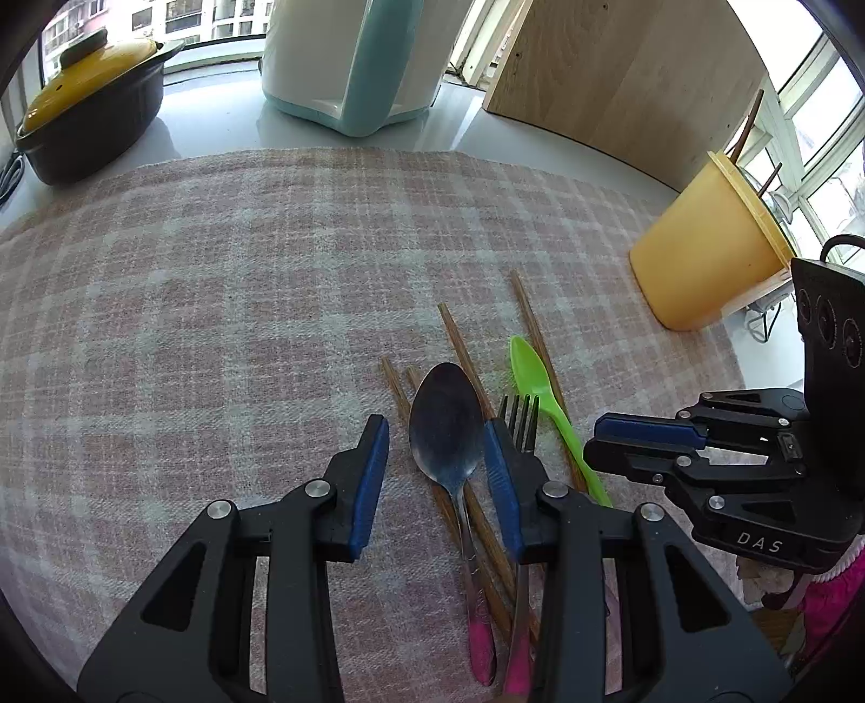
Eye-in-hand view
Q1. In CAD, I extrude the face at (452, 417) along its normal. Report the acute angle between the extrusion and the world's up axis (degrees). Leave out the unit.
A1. 21

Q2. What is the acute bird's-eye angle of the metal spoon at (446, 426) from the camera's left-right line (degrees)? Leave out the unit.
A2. 80

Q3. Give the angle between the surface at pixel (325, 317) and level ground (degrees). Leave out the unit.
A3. 0

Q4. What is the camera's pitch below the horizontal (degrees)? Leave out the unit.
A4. 60

